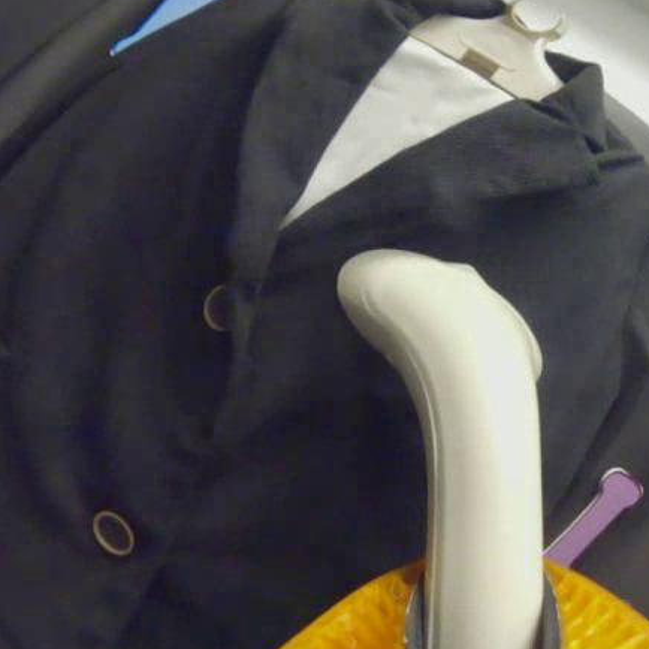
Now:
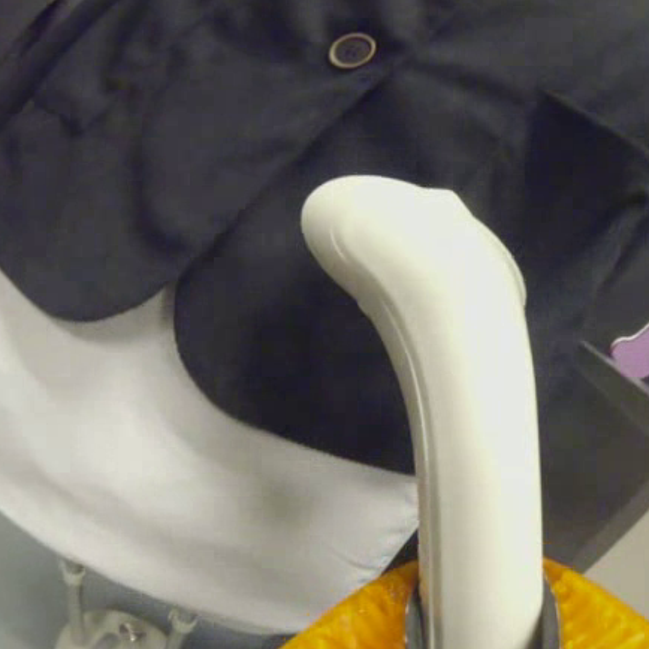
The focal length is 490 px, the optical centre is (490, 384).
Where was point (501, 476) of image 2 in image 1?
moved
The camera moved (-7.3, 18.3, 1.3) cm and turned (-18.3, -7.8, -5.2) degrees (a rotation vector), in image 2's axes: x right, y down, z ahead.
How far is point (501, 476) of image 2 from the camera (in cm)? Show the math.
Same point in image 1: it moved, so can't triangulate
Estimated depth ~ 11.6 cm
